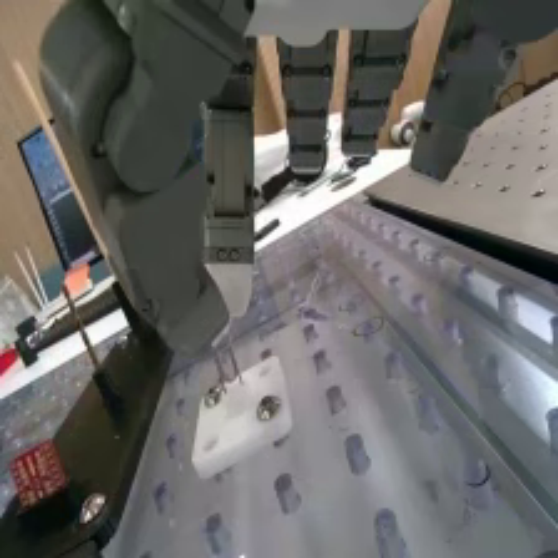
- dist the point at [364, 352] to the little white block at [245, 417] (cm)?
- 5.4 centimeters
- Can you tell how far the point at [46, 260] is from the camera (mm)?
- 2590 millimeters
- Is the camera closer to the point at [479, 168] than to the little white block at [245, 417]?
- nope
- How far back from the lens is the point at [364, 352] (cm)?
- 14.5 centimeters
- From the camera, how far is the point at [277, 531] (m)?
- 0.098 meters
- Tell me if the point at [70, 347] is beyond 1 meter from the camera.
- nope
